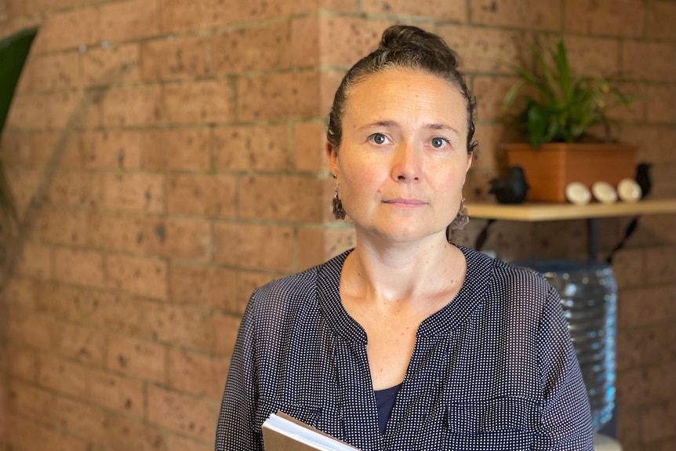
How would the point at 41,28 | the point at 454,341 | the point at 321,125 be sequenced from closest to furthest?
the point at 454,341
the point at 321,125
the point at 41,28

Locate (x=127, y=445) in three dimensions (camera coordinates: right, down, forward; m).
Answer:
(-0.66, 0.69, 2.63)

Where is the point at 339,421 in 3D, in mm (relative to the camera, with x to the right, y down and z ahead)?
(3, 302, 1286)

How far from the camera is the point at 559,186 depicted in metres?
2.06

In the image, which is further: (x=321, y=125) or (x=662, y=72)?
(x=662, y=72)

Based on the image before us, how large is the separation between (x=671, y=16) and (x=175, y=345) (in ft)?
5.92

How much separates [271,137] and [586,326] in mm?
926

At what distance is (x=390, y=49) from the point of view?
1.36 meters

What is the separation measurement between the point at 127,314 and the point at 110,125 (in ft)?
1.93

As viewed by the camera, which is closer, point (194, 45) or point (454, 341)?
point (454, 341)

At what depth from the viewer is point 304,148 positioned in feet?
6.41

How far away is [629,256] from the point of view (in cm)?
254

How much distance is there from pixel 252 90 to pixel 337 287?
2.62ft

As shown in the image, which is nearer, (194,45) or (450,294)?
(450,294)

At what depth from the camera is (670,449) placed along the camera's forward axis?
274 centimetres

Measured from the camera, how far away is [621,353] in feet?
8.40

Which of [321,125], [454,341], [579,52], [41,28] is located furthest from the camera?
[41,28]

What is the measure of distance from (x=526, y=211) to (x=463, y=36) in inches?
20.4

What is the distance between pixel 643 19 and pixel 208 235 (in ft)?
4.74

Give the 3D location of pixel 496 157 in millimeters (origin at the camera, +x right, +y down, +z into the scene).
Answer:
(419, -181, 2215)

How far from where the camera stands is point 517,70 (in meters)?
2.16

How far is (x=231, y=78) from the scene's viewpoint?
213cm

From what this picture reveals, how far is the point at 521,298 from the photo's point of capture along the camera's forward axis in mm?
1333
